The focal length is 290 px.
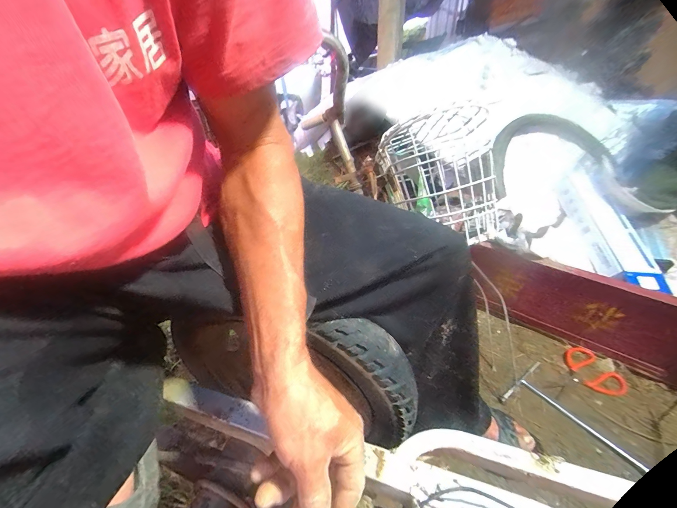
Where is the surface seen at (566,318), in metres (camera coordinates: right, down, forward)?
(0.661, 0.187, 0.834)

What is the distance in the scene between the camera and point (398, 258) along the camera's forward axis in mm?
372

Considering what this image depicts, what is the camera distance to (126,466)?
24.0 cm

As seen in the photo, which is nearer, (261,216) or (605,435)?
(261,216)

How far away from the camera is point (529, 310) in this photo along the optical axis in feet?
2.92

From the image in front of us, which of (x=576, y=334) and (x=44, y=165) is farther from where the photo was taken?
(x=576, y=334)

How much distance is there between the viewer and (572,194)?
0.88 m

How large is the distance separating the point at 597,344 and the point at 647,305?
19.0 centimetres

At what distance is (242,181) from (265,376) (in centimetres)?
18.4

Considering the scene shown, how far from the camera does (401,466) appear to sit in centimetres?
29.0

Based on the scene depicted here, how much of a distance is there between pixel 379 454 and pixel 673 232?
48.55 inches

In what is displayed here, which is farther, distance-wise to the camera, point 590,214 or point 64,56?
point 590,214

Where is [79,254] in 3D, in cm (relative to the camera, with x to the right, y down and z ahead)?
(-12.4, 0.0, 13.7)

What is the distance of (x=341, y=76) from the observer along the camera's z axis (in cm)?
57.3

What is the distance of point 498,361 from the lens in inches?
32.38

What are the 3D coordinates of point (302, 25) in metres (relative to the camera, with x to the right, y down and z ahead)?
(-0.027, -0.170, 0.215)

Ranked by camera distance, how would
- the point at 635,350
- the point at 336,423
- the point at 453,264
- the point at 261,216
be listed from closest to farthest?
the point at 336,423
the point at 261,216
the point at 453,264
the point at 635,350

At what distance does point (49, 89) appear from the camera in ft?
0.38

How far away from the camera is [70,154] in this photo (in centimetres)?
12.8

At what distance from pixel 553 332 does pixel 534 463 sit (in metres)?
0.75

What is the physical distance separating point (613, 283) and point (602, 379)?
0.27m

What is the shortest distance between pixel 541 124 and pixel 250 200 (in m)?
1.34

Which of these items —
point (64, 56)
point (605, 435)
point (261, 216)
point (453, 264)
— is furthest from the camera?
point (605, 435)
